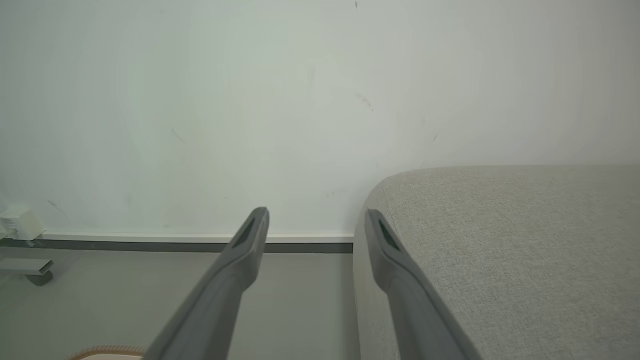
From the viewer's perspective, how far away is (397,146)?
54.6cm

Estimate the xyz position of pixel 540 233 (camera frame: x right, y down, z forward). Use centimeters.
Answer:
(23.3, 3.6, 24.3)

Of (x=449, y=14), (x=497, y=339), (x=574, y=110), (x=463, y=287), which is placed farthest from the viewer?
(x=574, y=110)

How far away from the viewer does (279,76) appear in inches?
18.96

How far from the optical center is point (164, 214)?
68.8 centimetres

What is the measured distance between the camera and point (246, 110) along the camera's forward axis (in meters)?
0.520

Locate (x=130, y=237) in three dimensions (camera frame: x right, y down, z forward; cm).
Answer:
(-57.7, 11.8, 73.0)

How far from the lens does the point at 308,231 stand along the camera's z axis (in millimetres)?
693

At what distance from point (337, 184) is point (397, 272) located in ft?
1.760

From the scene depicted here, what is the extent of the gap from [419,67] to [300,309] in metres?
0.587

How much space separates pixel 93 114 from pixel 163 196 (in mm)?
242

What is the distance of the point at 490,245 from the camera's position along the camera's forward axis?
24.4 centimetres

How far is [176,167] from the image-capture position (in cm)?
60.4

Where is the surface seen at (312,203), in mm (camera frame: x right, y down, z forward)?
(-15, 12, 643)

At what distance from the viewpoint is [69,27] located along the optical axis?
0.444m

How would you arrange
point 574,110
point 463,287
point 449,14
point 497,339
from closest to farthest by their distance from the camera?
point 497,339
point 463,287
point 449,14
point 574,110

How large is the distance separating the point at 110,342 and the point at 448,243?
70.9 cm

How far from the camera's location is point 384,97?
0.492 metres

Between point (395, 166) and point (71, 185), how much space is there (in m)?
0.876

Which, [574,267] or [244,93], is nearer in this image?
[574,267]

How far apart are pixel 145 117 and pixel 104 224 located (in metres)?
0.415

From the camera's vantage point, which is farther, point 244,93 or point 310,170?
point 310,170

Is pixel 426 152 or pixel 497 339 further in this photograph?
pixel 426 152
